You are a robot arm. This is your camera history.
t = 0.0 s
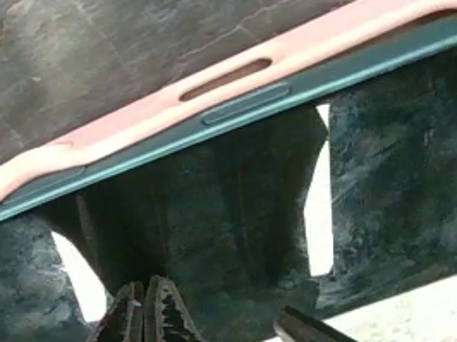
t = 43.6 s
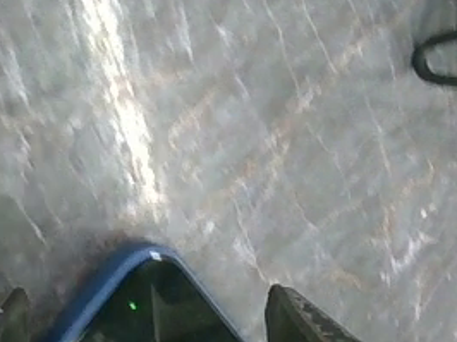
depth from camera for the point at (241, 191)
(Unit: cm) 19.0
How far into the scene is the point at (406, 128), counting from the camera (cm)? 24.6
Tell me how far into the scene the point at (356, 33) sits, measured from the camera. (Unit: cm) 21.5
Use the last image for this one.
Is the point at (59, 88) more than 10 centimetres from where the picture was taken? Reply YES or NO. YES
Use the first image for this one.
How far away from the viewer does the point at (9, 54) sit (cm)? 12.1
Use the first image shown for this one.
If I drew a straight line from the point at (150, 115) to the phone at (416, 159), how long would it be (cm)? 5.6
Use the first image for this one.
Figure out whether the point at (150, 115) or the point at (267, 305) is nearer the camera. point at (150, 115)
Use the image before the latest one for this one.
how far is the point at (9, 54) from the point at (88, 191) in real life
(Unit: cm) 2.9
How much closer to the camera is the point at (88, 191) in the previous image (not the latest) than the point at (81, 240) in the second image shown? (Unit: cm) 2.7
